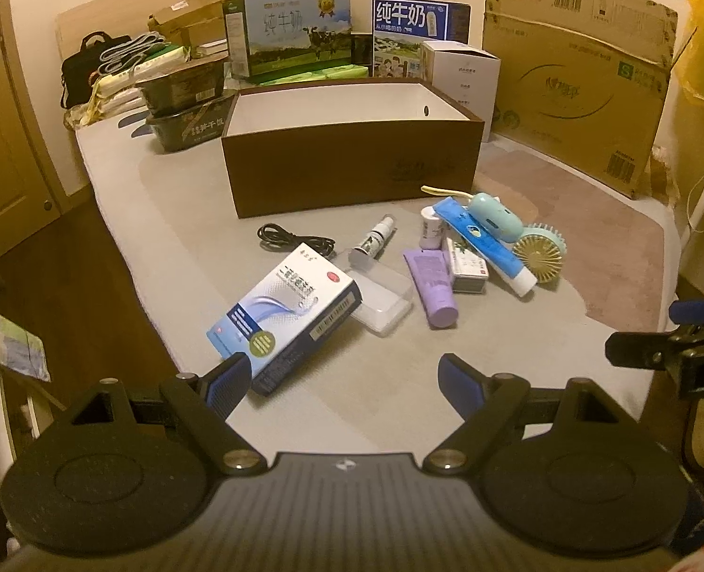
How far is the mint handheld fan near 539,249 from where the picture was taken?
345 millimeters
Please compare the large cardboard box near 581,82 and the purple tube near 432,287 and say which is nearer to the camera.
The purple tube
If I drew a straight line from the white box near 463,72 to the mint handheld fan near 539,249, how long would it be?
402 millimeters
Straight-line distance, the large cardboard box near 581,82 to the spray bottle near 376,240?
526 millimeters
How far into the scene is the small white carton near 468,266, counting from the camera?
353 millimeters
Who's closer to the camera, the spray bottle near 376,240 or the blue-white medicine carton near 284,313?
The blue-white medicine carton
